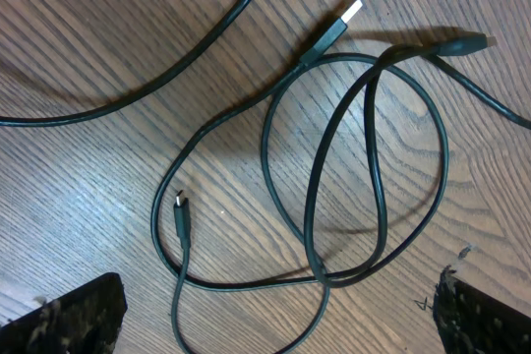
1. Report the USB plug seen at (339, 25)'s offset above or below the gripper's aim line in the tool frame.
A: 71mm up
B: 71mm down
A
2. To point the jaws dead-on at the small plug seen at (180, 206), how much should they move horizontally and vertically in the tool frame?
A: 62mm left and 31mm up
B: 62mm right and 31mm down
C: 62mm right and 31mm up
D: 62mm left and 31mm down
D
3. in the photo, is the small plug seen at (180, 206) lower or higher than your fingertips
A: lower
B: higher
B
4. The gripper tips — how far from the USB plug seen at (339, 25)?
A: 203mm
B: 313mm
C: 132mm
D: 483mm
C
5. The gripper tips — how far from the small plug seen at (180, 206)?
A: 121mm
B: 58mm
A
